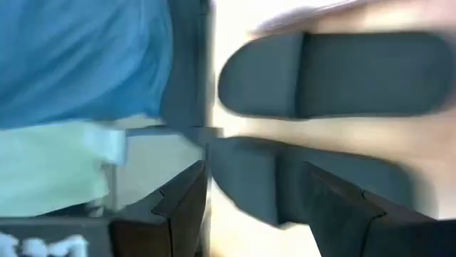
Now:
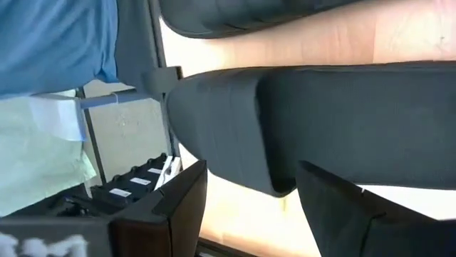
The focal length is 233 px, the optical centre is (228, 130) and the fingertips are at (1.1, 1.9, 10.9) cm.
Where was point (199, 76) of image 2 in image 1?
[236, 139]
